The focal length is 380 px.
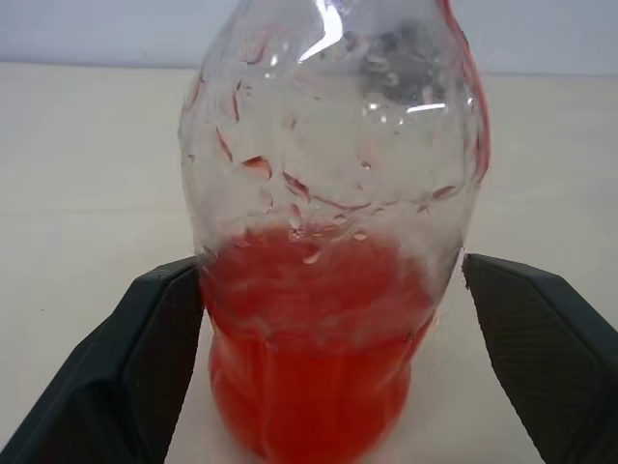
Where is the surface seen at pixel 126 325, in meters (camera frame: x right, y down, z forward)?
(-0.031, 0.016, 0.064)

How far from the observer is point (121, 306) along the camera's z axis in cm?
6.9

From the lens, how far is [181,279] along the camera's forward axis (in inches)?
3.17

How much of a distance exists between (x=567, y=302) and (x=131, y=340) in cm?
7.7

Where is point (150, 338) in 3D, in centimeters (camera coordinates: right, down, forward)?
(-2.7, 1.8, 6.5)

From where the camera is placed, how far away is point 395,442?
10.7cm

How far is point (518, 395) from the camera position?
77mm

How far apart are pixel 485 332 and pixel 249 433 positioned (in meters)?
0.066

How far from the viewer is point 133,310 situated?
6.8 centimetres

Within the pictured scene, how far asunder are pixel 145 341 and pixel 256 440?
0.054 meters

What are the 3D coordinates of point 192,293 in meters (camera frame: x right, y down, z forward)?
(-0.027, 0.014, 0.087)

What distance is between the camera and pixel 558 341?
0.217ft

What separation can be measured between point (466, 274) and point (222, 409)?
0.252ft

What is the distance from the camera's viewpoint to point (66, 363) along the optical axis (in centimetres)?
6.0

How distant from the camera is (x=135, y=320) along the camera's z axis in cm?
6.5

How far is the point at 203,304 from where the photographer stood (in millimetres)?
94
